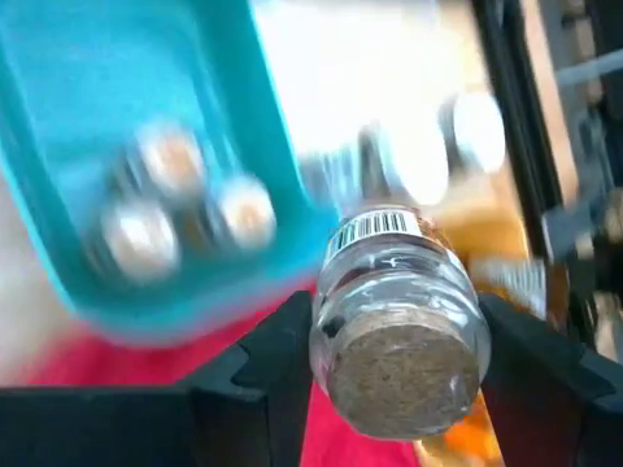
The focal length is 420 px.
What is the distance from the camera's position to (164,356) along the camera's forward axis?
24.0 cm

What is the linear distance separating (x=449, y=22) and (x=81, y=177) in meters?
0.395

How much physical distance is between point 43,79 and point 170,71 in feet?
0.226

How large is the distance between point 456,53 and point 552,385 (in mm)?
458

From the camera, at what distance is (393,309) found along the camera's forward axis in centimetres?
8.2

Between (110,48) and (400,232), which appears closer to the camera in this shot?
(400,232)

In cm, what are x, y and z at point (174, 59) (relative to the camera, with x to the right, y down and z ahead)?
(-8.6, -11.1, 27.3)

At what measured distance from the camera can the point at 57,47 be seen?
9.39 inches

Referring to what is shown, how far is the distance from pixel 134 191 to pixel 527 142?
1.522ft

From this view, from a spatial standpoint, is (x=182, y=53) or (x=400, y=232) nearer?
(x=400, y=232)

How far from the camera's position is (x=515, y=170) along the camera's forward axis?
49.7 cm

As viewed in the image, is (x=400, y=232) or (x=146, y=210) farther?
(x=146, y=210)

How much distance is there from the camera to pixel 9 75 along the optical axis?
0.736 ft

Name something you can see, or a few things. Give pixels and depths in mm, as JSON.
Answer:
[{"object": "tan-lid jar", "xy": [403, 349], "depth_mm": 80}]

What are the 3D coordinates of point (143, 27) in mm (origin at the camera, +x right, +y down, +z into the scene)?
(-102, -125, 264)

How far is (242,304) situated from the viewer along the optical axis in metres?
0.267

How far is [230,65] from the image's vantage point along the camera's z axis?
27.7cm

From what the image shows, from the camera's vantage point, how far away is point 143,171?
20.5cm
